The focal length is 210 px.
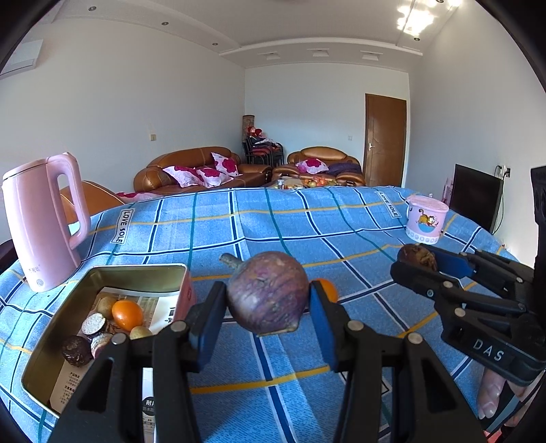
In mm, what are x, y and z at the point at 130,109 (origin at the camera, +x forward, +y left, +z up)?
(1779, 1639, 1493)

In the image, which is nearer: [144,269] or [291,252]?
[144,269]

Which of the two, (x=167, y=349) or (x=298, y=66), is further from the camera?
(x=298, y=66)

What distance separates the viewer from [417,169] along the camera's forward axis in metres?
3.04

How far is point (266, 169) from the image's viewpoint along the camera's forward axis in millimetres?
3475

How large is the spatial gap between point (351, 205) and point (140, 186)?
2352 mm

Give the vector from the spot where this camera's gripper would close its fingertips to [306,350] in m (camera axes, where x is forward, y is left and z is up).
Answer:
(0.038, -0.037, -0.074)

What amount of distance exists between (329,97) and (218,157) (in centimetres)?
257.7

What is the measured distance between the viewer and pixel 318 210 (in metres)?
0.44

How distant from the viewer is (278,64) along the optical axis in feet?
11.27

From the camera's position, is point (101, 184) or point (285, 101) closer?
point (101, 184)

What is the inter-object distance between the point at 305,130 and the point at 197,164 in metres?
2.40

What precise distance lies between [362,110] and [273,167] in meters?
2.21

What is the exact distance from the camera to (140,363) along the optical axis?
60 mm

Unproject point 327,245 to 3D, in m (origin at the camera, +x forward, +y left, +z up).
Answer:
(0.346, -0.103, -0.022)

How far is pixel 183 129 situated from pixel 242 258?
311.4cm

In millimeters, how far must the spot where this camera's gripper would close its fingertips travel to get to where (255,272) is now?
31

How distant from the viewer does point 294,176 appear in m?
3.23

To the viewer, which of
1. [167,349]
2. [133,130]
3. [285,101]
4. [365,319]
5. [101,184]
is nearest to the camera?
[167,349]

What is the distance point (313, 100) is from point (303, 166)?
5.426 ft

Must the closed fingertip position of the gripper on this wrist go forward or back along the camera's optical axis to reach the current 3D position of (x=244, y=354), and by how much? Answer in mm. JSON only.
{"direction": "forward", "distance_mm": 35}

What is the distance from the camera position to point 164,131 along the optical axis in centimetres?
239.1

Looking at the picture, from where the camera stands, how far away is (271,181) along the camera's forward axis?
3.46 metres

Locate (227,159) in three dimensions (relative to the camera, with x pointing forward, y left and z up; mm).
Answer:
(3093, 612, 1153)

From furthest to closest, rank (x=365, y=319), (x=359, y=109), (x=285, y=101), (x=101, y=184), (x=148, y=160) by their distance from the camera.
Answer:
(x=285, y=101) → (x=359, y=109) → (x=148, y=160) → (x=101, y=184) → (x=365, y=319)

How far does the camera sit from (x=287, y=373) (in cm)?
14.7

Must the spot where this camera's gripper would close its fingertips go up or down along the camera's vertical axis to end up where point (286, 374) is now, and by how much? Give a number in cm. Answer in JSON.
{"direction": "down", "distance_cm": 8.4}
